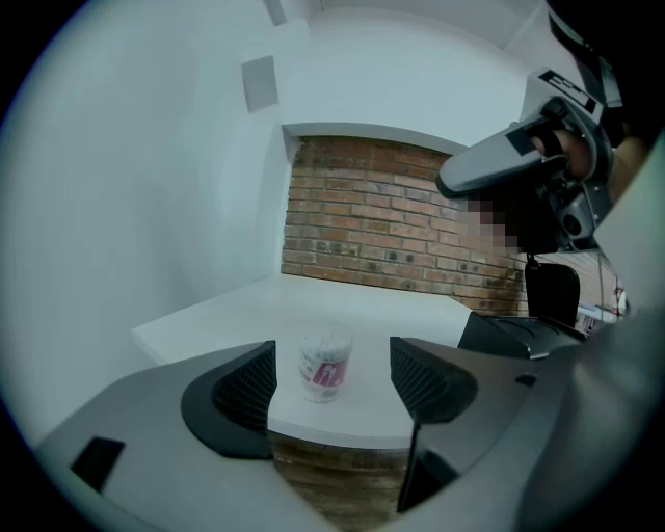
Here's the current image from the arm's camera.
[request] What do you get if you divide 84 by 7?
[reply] Dividing 84 by 7 gives 12.
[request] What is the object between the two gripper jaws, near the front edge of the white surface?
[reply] A clear plastic cup
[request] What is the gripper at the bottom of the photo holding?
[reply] Nothing, its jaws are open
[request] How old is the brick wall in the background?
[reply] Can't tell from the photo
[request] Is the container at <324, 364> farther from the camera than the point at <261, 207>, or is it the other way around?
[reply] the point at <261, 207>
